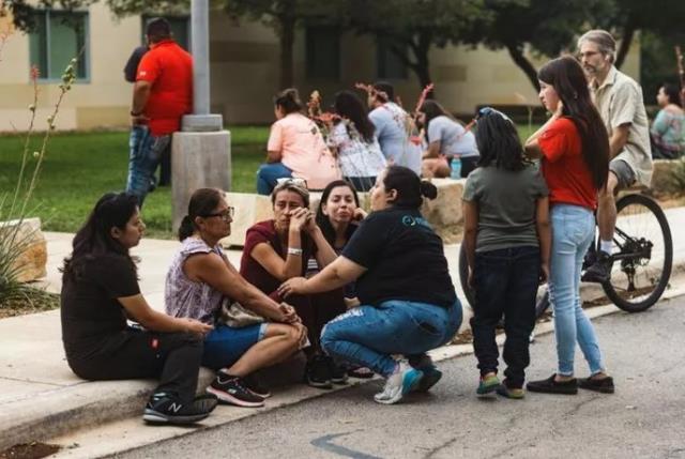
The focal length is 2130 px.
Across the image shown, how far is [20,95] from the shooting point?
4793cm

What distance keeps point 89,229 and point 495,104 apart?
5644 cm

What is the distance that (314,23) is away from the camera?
172 feet

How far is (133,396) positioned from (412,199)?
1.74 meters

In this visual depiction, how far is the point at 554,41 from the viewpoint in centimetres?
5651

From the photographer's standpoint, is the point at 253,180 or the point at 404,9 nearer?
the point at 253,180

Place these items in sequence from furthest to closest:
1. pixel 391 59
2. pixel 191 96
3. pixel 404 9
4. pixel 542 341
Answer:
pixel 391 59 → pixel 404 9 → pixel 191 96 → pixel 542 341

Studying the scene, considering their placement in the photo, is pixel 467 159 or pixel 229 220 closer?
pixel 229 220

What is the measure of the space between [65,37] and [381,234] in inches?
1580

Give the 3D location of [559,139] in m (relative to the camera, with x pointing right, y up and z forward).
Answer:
(1.09, 0.45, 10.73)

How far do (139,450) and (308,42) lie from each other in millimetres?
52709

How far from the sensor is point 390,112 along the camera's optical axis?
19.2 meters

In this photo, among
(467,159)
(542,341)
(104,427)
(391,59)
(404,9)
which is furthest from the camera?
(391,59)

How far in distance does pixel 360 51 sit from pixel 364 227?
53692 millimetres

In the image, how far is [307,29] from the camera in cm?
6054

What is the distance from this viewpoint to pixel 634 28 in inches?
2410

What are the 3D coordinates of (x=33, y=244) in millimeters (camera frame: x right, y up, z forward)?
(-2093, -102, 14451)

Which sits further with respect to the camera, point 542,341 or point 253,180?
point 253,180

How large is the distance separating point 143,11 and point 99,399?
3480 cm

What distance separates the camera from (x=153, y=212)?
21701 mm

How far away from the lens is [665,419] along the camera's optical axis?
10.2 metres

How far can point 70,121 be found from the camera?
165 feet

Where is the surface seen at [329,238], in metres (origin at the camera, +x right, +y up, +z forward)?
(-0.07, -0.05, 11.93)
